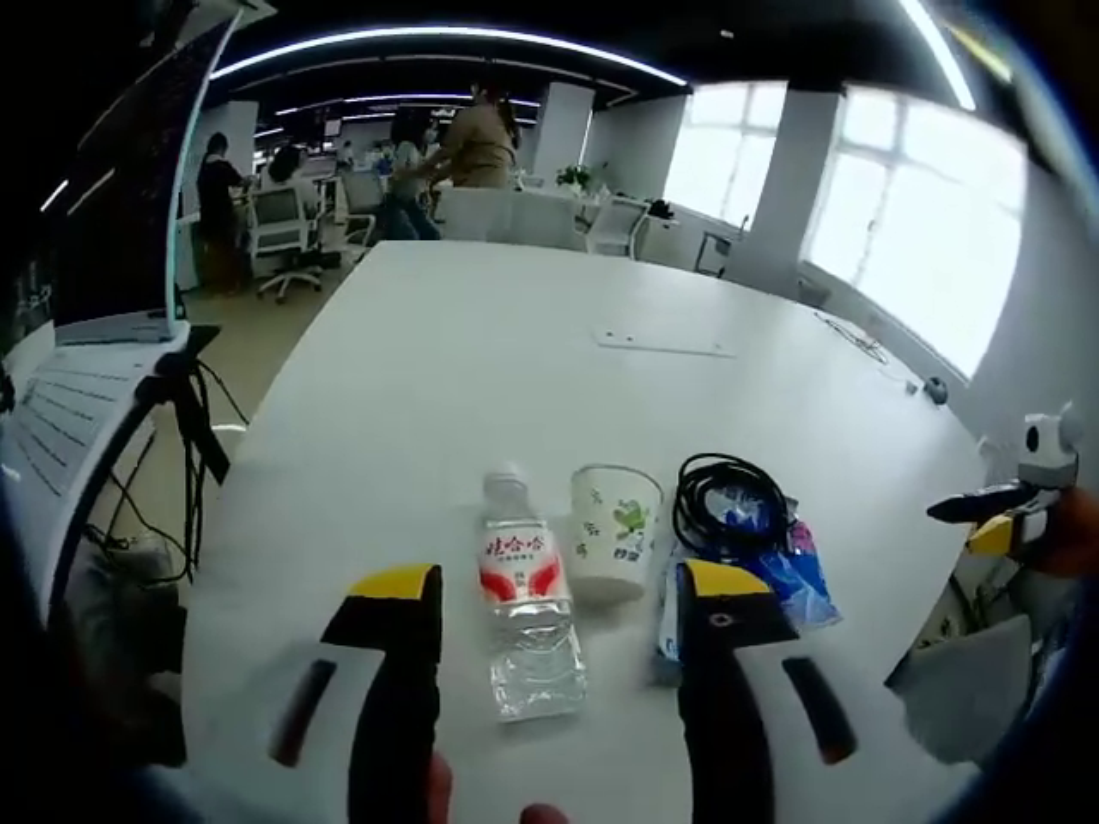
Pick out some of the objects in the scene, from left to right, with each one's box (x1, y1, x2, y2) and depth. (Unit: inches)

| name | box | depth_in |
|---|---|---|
| office chair | [301, 156, 337, 180] | 86.0 |
| clear plastic water bottle | [479, 469, 586, 721] | 7.3 |
| green potted plant | [556, 165, 592, 196] | 124.3 |
| white paper cup | [567, 465, 663, 604] | 8.7 |
| office chair | [580, 197, 649, 259] | 95.8 |
| blue plastic packet | [653, 542, 689, 685] | 7.1 |
| coiled black cable | [673, 453, 790, 561] | 10.8 |
| office chair | [694, 232, 735, 278] | 117.2 |
| blue plastic packet | [707, 488, 841, 632] | 8.2 |

